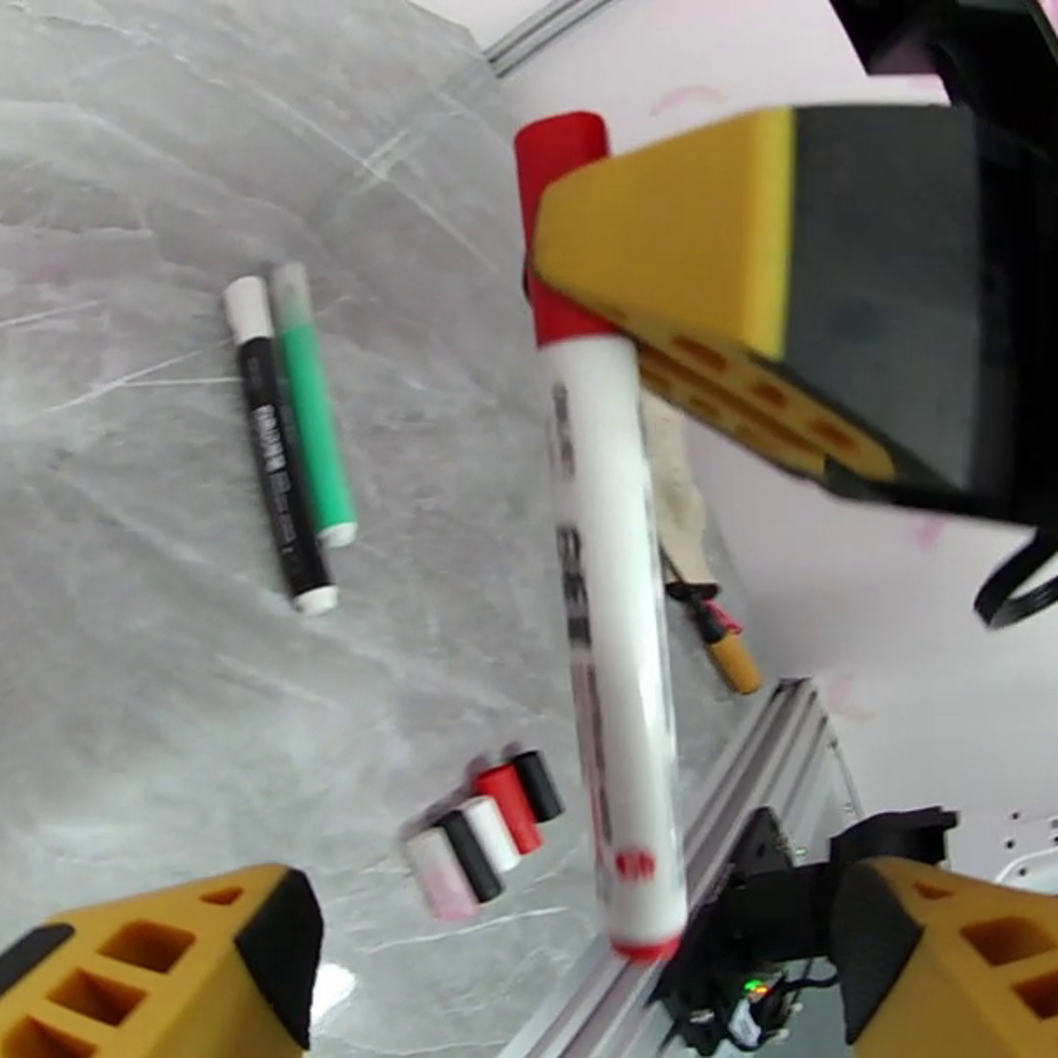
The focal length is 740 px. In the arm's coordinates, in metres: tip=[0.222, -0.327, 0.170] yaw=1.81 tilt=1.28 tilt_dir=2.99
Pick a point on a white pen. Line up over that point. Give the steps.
White pen: pixel (601, 557)
Where the gripper would land: (163, 900)
Gap right in the picture ≈ -0.010 m, ignoring height (the point only appears right of the landing spot because of the viewpoint)
Gap up in the picture ≈ 0.048 m
Picture right, in the arm's axes = (cos(yaw), sin(yaw)) = (cos(1.81), sin(1.81)) = (-0.237, 0.972)
Picture up, in the arm's axes = (-sin(yaw), cos(yaw)) = (-0.972, -0.237)
Move = gap right × picture right + gap up × picture up = -0.010 × (-0.237, 0.972) + 0.048 × (-0.972, -0.237) = (-0.044, -0.021) m
New position = tip + move = (0.222, -0.327) + (-0.044, -0.021) = (0.178, -0.348) m
Length of the move = √((-0.044)² + (-0.021)²) = 0.049 m
Already lined up (within 0.02 m)? 0.049 ≥ 0.02, so no
